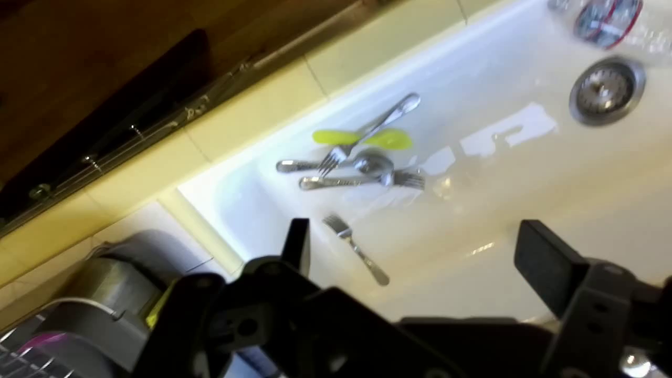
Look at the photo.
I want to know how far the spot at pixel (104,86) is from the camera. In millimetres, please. Approx. 1338 mm
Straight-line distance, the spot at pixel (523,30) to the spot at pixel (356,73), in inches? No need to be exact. Approx. 12 in
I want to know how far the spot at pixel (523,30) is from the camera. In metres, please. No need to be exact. Approx. 0.55 m
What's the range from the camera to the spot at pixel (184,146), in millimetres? Approx. 431 mm
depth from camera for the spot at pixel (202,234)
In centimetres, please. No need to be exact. Approx. 51 cm
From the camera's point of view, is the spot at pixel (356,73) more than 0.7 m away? No
